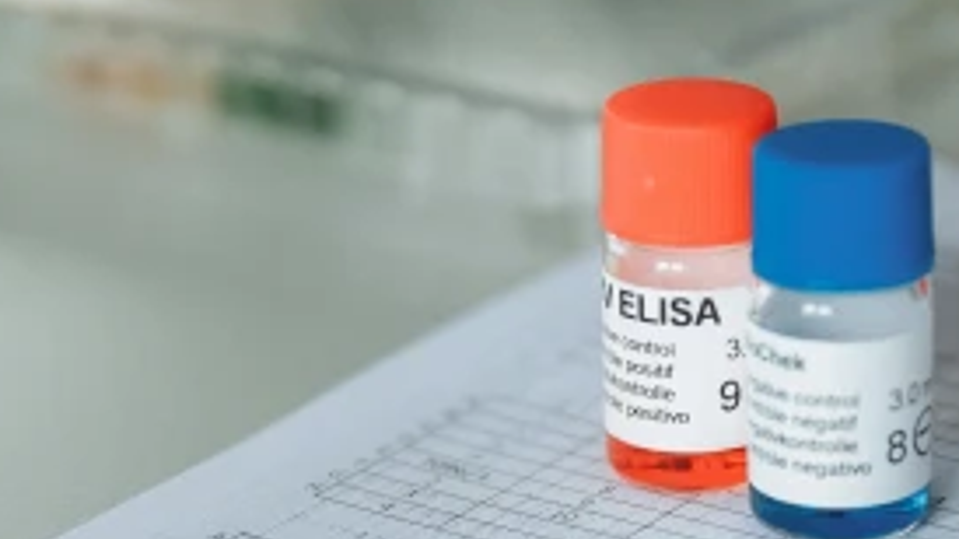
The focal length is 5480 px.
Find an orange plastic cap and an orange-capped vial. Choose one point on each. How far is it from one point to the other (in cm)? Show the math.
Orange plastic cap: at (680, 162), depth ≈ 50.8 cm
Orange-capped vial: at (677, 278), depth ≈ 51.2 cm
Gap across the image ≈ 1.0 cm
Depth gap = 51.2 − 50.8 = 0.4 cm
Straight-line distance = √(gap across the image² + depth gap²) = √(1.0² + 0.4²) = 1.1 cm
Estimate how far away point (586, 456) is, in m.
0.527
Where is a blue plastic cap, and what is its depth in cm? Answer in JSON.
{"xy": [841, 204], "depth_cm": 49.2}
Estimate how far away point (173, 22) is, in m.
0.618
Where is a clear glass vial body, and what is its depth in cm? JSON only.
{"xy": [862, 404], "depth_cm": 50.0}
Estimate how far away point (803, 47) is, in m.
0.611
